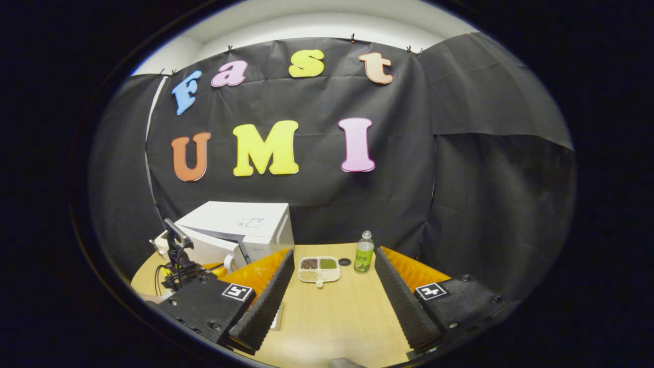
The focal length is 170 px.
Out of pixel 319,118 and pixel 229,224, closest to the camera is pixel 229,224.
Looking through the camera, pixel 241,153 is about 0.751 metres away.
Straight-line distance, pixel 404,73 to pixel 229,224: 1.228 metres.
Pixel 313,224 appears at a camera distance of 0.858 metres.
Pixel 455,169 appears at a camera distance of 0.636 metres.
